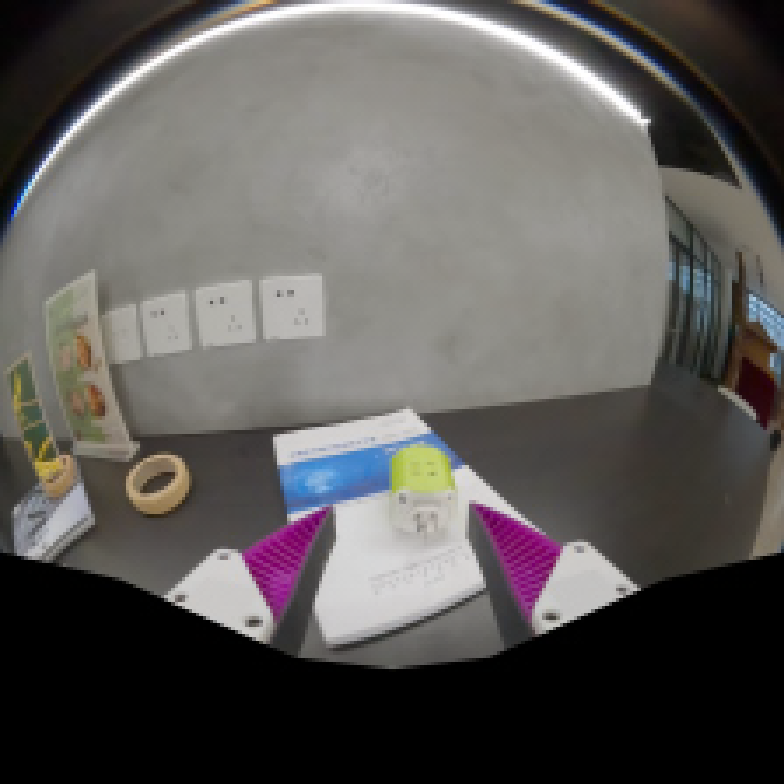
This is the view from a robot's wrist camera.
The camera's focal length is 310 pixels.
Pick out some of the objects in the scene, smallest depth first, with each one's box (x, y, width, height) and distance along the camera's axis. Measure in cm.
blue white booklet: [273, 410, 255, 238]; 22.4 cm
green white plug adapter: [388, 444, 70, 92]; 25.6 cm
beige tape roll: [126, 455, 66, 59]; 28.7 cm
white wall socket: [140, 294, 52, 63]; 36.6 cm
white wall socket: [196, 280, 60, 66]; 39.4 cm
white wall socket: [259, 276, 67, 64]; 41.3 cm

